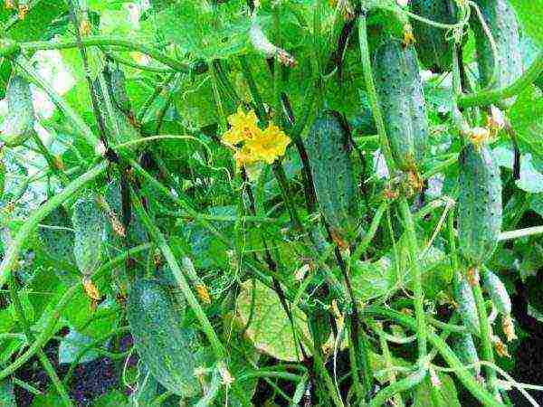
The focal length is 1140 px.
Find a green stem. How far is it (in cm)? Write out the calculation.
Pixel: (109, 42)
Endpoints: (22, 42), (192, 68)
Apparent span = sqrt((192 - 22)^2 + (68 - 42)^2) = 172 px
True span: about 12.8 cm
Distance from the camera = focal length * true span / apparent span = 1140 * 12.8 / 172 = 84.8 cm
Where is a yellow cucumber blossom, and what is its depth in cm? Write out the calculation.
Pixel: (254, 139)
Endpoints: (229, 129), (284, 153)
Apparent span = sqrt((284 - 229)^2 + (153 - 129)^2) = 60 px
True span: about 4.5 cm
Distance from the camera = focal length * true span / apparent span = 1140 * 4.5 / 60 = 85.5 cm
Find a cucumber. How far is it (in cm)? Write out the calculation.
Pixel: (401, 101)
Endpoints: (390, 36), (415, 172)
Apparent span = sqrt((415 - 390)^2 + (172 - 36)^2) = 138 px
True span: about 9.4 cm
Distance from the camera = focal length * true span / apparent span = 1140 * 9.4 / 138 = 77.7 cm
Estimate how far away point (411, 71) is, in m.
0.782
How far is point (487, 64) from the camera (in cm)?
76.6
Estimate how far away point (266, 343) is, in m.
1.090
